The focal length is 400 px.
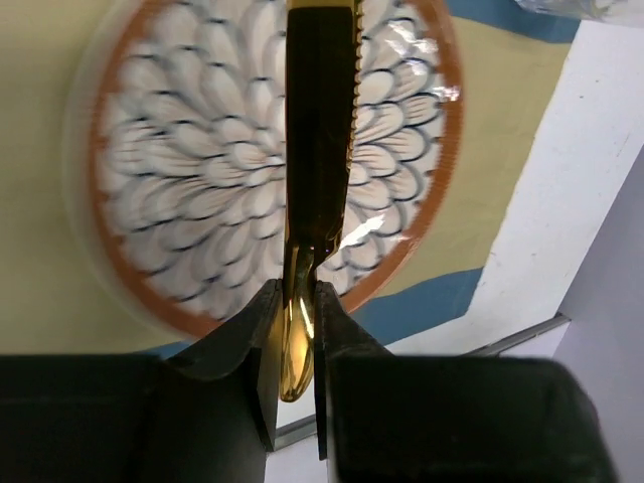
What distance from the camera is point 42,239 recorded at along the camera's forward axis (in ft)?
0.565

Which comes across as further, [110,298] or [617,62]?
[617,62]

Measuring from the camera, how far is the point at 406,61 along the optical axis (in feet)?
0.692

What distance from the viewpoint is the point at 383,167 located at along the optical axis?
24.9cm

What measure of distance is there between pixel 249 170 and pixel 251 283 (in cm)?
6.7

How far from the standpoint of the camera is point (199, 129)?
0.181 m

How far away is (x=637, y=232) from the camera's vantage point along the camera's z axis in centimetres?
52.9

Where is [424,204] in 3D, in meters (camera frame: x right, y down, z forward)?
(0.072, -0.026, 0.258)

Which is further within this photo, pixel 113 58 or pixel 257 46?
pixel 257 46

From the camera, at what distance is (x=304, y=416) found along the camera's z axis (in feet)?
1.170

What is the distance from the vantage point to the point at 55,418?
3.1cm

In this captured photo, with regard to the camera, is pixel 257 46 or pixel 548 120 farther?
pixel 548 120

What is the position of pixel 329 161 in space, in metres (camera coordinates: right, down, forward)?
(0.004, -0.024, 0.116)

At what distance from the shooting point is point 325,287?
0.133 metres

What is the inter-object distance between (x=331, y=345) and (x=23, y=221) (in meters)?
0.154

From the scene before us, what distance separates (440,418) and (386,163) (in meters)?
0.230

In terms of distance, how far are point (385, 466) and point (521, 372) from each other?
0.55 inches

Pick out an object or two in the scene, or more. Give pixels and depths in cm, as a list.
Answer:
- gold knife (319, 151): 11.4 cm
